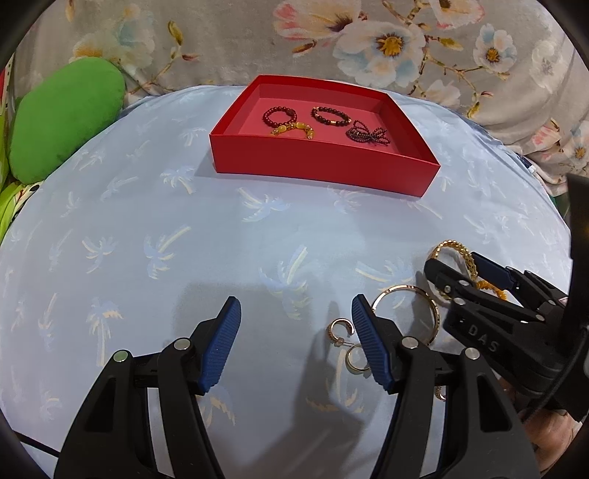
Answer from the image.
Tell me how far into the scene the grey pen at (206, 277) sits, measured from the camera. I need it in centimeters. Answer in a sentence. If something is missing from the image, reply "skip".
skip
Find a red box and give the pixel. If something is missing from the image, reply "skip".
(324, 166)
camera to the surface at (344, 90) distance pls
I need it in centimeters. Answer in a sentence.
The depth of the surface at (344, 90) is 34.2 cm.
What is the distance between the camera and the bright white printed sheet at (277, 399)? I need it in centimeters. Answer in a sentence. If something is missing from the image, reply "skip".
skip
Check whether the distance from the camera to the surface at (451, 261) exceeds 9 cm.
yes
